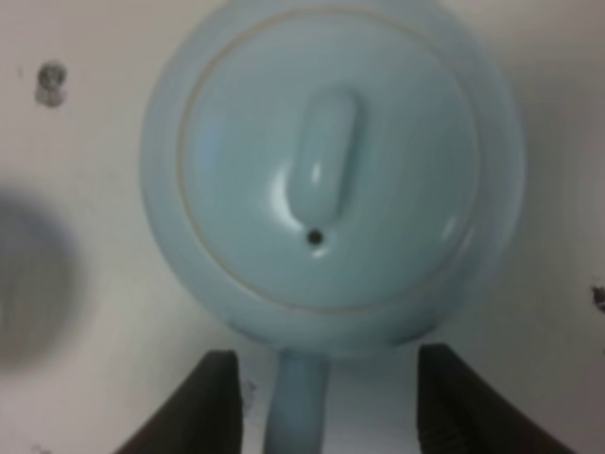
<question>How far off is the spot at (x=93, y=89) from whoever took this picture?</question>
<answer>Around 0.165 m.</answer>
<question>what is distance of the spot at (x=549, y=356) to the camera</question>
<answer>Depth: 0.162 m.</answer>
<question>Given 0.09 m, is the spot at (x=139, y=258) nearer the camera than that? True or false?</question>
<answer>false</answer>
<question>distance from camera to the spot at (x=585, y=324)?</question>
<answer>Roughly 0.161 m from the viewpoint.</answer>
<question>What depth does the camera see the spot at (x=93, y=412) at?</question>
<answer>Looks like 0.170 m.</answer>
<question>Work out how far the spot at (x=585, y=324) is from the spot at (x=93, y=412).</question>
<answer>approx 0.143 m</answer>
